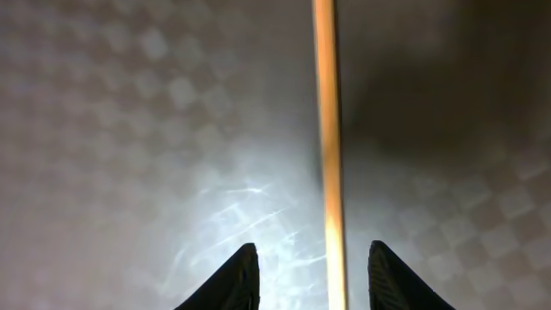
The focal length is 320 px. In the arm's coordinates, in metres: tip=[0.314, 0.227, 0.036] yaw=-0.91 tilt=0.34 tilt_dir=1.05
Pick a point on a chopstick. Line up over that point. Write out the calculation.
Chopstick: pixel (329, 156)
Where the gripper would land: (320, 221)
Offset right in the image ≈ 0.004 m
Offset up in the image ≈ 0.029 m
Image right, in the arm's axes = (cos(yaw), sin(yaw)) = (cos(-0.91), sin(-0.91)) = (0.614, -0.790)
Image up, in the arm's axes = (-sin(yaw), cos(yaw)) = (0.790, 0.614)
Move = offset right × image right + offset up × image up = 0.004 × (0.614, -0.790) + 0.029 × (0.790, 0.614) = (0.025, 0.015) m
Target = tip + move = (0.314, 0.227) + (0.025, 0.015) = (0.339, 0.242) m
Length of the move = √(0.025² + 0.015²) = 0.029 m
Lined up to begin with (within 0.02 m)? 0.029 ≥ 0.02, so no
